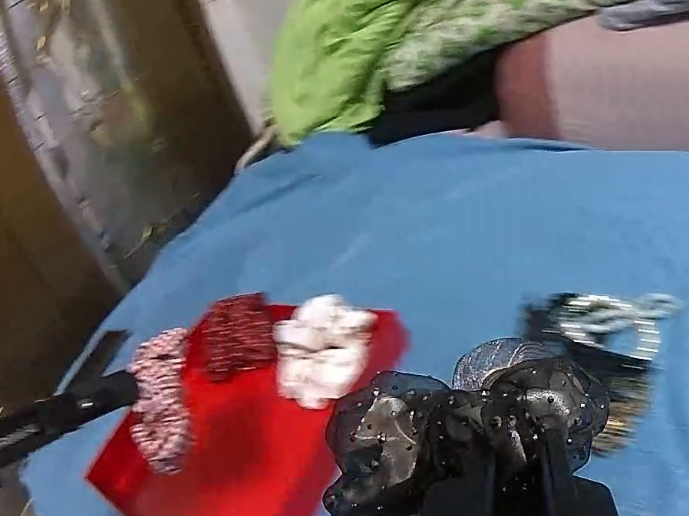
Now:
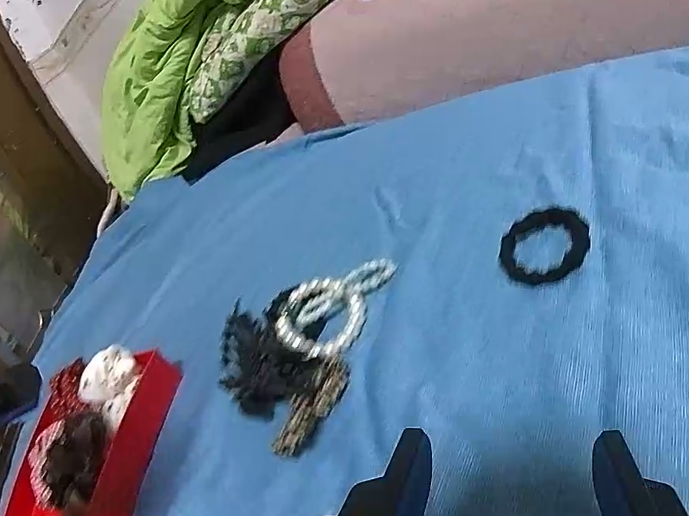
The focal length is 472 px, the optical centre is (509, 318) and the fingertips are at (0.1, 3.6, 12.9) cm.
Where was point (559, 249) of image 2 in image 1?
out of view
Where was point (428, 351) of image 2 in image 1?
out of view
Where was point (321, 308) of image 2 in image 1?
[610, 323]
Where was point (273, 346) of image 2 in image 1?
[560, 346]
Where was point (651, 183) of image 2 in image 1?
out of view
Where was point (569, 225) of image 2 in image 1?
out of view
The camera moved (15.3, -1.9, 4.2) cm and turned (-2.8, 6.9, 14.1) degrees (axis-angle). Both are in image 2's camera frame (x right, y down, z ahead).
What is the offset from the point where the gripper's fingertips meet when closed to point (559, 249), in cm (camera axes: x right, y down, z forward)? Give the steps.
Match in image 1: out of view, so can't triangulate
Depth ≈ 26.9 cm
Right of the camera = (x − centre x) × depth ÷ focal length = (559 − 509) × 26.9 ÷ 472 = 2.8 cm
Down from the camera = (y − centre y) × depth ÷ focal length = (249 − 318) × 26.9 ÷ 472 = -3.9 cm
From the fingertips = (right, down, depth) − fingertips = (2.8, -3.9, 26.9) − (0.1, 3.6, 12.9) = (2.7, -7.5, 14.0) cm
Between the fingers? no
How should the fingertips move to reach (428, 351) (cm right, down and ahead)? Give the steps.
Match in image 1: out of view, so can't triangulate
Depth ≈ 25.2 cm
Right of the camera = (x − centre x) × depth ÷ focal length = (428 − 509) × 25.2 ÷ 472 = -4.3 cm
Down from the camera = (y − centre y) × depth ÷ focal length = (351 − 318) × 25.2 ÷ 472 = 1.8 cm
From the fingertips = (right, down, depth) − fingertips = (-4.3, 1.8, 25.2) − (0.1, 3.6, 12.9) = (-4.4, -1.8, 12.3) cm
Between the fingers? no
